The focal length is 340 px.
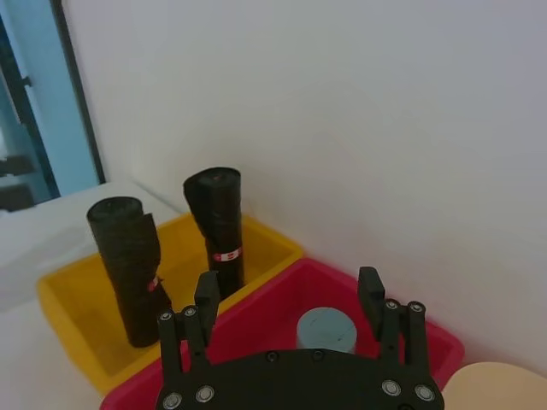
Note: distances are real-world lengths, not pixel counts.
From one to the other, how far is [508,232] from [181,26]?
0.426 meters

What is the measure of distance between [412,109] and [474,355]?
0.223 meters

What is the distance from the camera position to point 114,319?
0.394 m

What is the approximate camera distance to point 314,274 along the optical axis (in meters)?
0.370

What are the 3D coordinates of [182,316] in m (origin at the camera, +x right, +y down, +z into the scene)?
(-0.039, 0.048, 0.146)

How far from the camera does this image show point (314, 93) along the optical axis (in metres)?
0.322

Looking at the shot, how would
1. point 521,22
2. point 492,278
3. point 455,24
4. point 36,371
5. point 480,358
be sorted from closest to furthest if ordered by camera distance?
1. point 521,22
2. point 455,24
3. point 492,278
4. point 480,358
5. point 36,371

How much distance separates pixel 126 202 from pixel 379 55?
25.1 centimetres

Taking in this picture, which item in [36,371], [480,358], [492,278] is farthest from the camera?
[36,371]

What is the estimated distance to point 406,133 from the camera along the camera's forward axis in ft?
0.895

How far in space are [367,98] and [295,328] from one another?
0.828 ft

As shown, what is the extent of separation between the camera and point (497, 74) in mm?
216

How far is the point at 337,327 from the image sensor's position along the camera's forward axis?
27.9 centimetres

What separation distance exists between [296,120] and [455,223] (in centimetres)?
18.0

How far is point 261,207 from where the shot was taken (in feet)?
1.456

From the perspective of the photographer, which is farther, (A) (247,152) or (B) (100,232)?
(A) (247,152)

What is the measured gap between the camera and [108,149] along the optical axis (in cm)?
78.6

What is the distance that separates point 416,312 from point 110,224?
0.784ft

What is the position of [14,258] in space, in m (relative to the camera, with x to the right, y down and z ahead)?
(-0.382, 0.079, 0.496)

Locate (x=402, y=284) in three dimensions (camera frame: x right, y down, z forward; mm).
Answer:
(127, 78, 327)

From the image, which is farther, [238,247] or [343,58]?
[238,247]

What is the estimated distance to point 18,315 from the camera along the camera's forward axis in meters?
0.403

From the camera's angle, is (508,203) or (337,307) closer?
(508,203)
